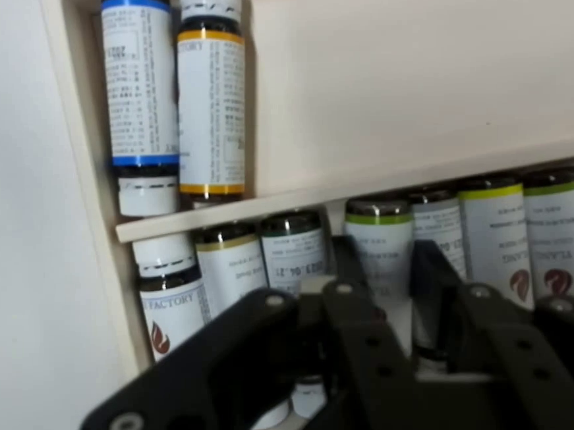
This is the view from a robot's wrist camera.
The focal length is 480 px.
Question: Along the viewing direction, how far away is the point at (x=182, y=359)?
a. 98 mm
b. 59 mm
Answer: a

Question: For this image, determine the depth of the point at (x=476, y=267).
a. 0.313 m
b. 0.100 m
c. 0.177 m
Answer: c

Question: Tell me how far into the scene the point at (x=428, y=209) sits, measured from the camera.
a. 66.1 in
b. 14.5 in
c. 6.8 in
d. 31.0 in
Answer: c

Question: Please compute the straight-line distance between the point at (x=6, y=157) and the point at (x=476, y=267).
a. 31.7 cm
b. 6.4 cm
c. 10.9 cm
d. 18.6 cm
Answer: d

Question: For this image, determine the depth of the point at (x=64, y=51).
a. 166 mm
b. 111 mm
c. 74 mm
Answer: a

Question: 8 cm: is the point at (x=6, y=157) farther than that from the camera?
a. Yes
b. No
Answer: a

